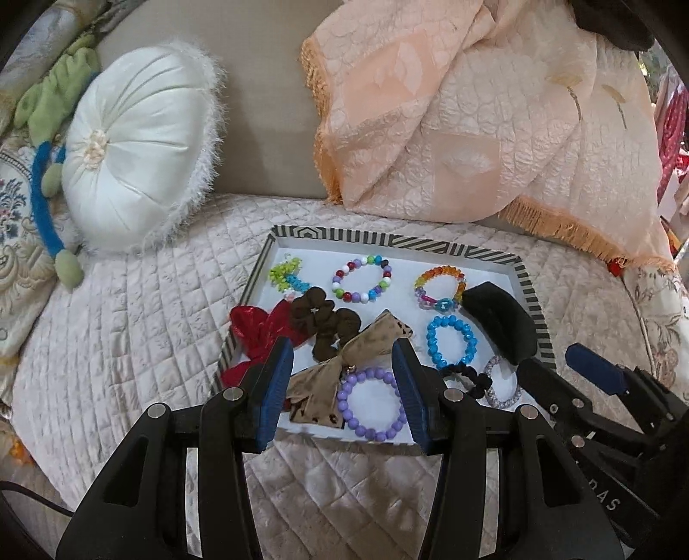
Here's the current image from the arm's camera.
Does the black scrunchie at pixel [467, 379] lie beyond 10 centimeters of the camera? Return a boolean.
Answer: true
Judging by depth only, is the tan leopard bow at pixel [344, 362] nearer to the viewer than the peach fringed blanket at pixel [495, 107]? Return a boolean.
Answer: true
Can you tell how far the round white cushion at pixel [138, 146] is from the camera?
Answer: 25.0 centimeters
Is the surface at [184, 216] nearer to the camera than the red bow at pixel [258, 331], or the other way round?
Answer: the red bow at pixel [258, 331]
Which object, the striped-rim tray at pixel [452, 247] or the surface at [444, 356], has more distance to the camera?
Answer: the striped-rim tray at pixel [452, 247]
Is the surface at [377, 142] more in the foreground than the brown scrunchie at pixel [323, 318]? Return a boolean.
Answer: false
